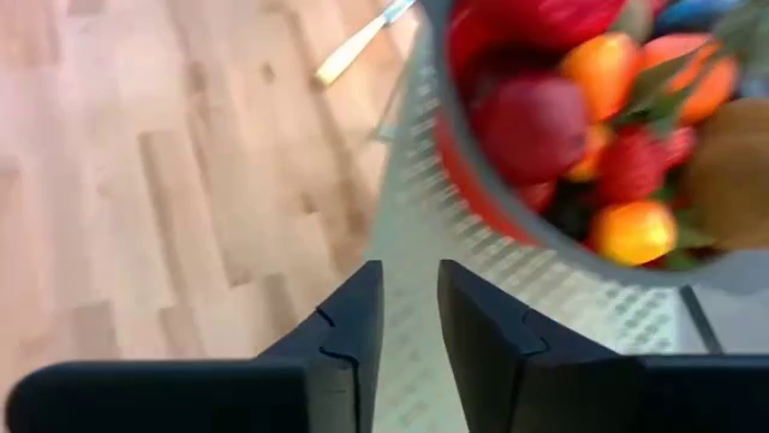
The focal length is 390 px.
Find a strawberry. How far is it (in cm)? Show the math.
Position in the image: (631, 170)
Endpoints: (621, 131), (635, 200)
Span in pixels = √((635 - 621)² + (200 - 131)²) = 70 px
True span ≈ 3.1 cm
Depth = focal length · true span / span in pixels = 390 · 3.1 / 70 = 17.3 cm
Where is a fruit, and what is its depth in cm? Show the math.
Position in the image: (598, 64)
Endpoints: (589, 41), (624, 100)
Span in pixels = √((624 - 589)² + (100 - 41)²) = 69 px
True span ≈ 3.0 cm
Depth = focal length · true span / span in pixels = 390 · 3.0 / 69 = 17.0 cm
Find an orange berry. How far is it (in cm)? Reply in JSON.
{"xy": [668, 47], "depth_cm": 17.8}
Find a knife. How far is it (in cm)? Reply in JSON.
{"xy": [343, 55], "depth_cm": 40.9}
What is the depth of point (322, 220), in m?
0.363
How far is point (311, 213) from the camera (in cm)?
36.2
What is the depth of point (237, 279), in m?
0.329
